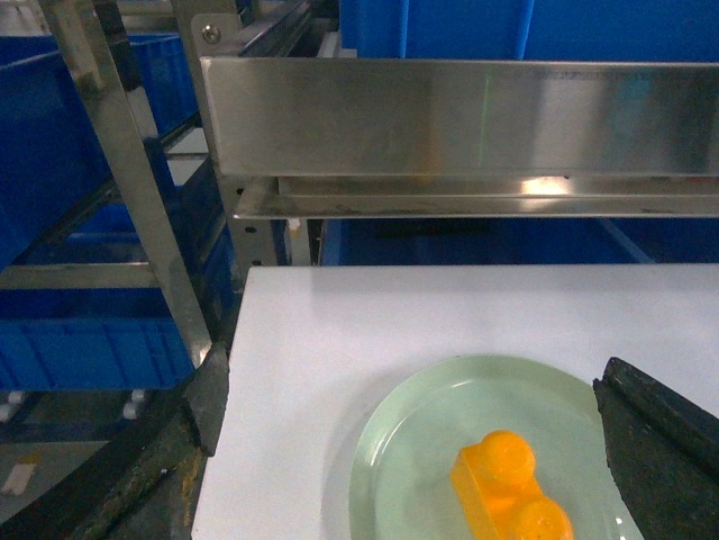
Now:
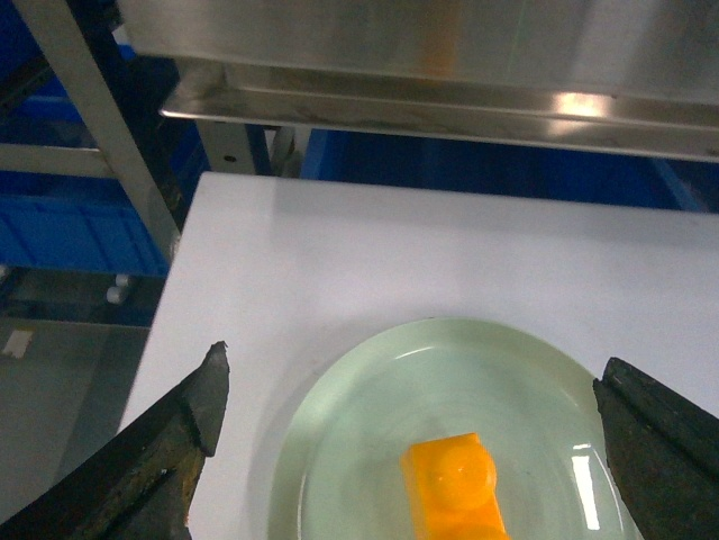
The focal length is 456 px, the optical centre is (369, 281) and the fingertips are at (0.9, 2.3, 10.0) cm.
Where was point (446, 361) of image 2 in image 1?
[476, 393]
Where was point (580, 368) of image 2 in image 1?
[588, 388]
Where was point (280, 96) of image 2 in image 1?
[320, 198]
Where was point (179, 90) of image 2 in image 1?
[243, 200]
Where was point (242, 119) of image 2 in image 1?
[294, 217]
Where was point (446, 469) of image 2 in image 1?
[493, 452]
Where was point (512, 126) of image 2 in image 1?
[496, 205]
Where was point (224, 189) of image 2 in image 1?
[269, 278]
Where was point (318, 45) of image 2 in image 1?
[344, 157]
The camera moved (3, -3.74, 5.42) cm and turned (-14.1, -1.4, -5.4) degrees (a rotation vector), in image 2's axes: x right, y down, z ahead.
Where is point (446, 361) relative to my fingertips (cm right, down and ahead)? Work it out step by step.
In image 1: (476, 393)
Lens distortion: small
Without the rotation = (476, 393) rotated by (14.1, 1.4, 5.4) degrees = (479, 289)
Disparity in y = 289 - 361 = -72 px
Pixels from centre = 289 - 281 = 8 px
Depth = (focal length * move down - pixels from centre * move ahead) / disparity = (456 * (-3.74) - 8 * 5.42) / (-72) = (-1705.44 - 43.36) / (-72) = -1748.8 / (-72) = 24.3 cm
Right of the camera = (x - centre x) * depth / focal length = (446 - 369) * 24.3 / 456 = 4.1 cm
Down from the camera = (y - centre y) * depth / focal length = (361 - 281) * 24.3 / 456 = 4.3 cm
Offset = (right, down, depth) - fingertips = (4.1, 4.3, 24.3) - (0.9, 2.3, 10.0) = (3.2, 2.0, 14.3) cm
Between the fingers? no
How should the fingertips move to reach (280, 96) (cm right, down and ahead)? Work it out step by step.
In image 1: (320, 198)
Lens distortion: small
Without the rotation = (320, 198) rotated by (14.1, 1.4, 5.4) degrees = (342, 70)
Disparity in x = 342 - 280 = 62 px
Pixels from centre = 342 - 369 = -27 px
Depth = (focal length * move right - pixels from centre * move ahead) / disparity = (456 * 3 - (-27) * 5.42) / 62 = (1368 - (-146.34)) / 62 = 1514.34 / 62 = 24.4 cm
Right of the camera = (x - centre x) * depth / focal length = (280 - 369) * 24.4 / 456 = -4.8 cm
Down from the camera = (y - centre y) * depth / focal length = (96 - 281) * 24.4 / 456 = -9.9 cm
Offset = (right, down, depth) - fingertips = (-4.8, -9.9, 24.4) - (0.9, 2.3, 10.0) = (-5.7, -12.2, 14.4) cm
Between the fingers? no
